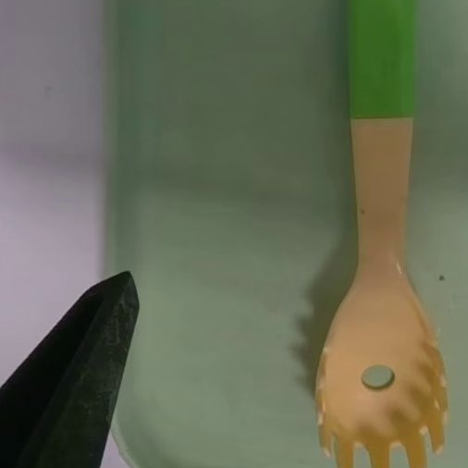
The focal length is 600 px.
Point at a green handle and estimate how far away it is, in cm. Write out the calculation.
Position in the image: (374, 71)
Opposite edges: (350, 47), (413, 47)
Span in pixels = 413 - 350 = 63 px
Physical span ~ 1.4 cm
Distance from the camera = focal length * physical span / span in pixels = 600 * 1.4 / 63 = 13.3 cm
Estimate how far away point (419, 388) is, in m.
0.173
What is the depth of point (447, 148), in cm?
14.8
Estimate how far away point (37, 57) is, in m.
0.145
